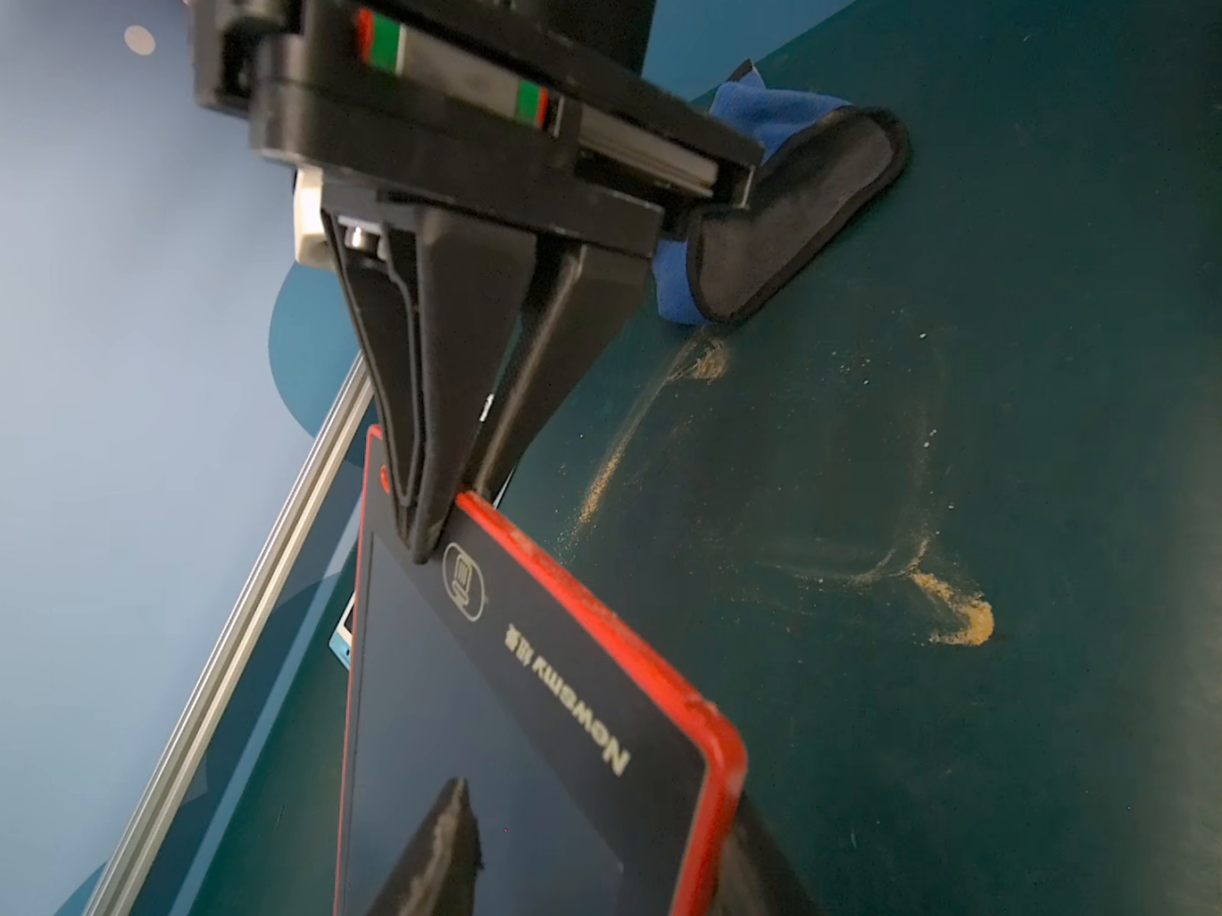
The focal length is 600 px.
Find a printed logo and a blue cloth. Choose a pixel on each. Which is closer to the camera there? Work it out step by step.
Printed logo: at (461, 570), depth ~ 12.9 cm
Blue cloth: at (769, 113), depth ~ 37.0 cm
Comparison: 12.9 < 37.0
Closer to the camera: printed logo
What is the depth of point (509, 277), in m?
0.10
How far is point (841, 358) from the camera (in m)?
0.33
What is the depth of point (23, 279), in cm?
51.1
